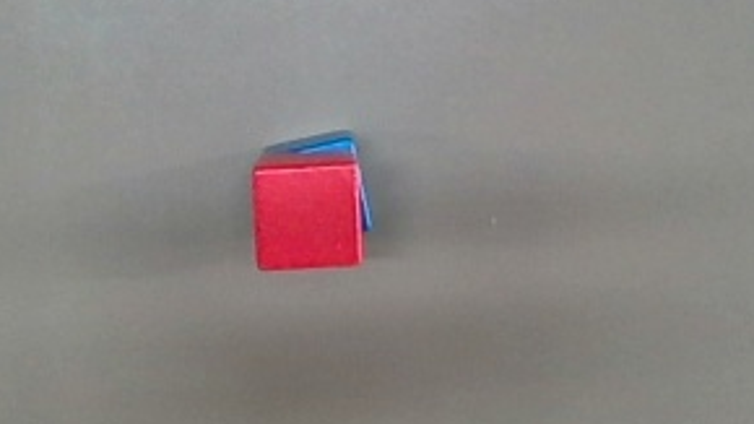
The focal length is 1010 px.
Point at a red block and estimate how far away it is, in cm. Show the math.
Pixel: (310, 227)
Edges: (305, 157), (310, 267)
Size in the image = sqrt((310 - 305)^2 + (267 - 157)^2) = 110 px
Actual size ≈ 5.0 cm
Distance from the camera = focal length * actual size / size in the image = 1010 * 5.0 / 110 = 45.9 cm
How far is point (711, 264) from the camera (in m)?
0.569
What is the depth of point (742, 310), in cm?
57.2
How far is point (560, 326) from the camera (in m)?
0.571
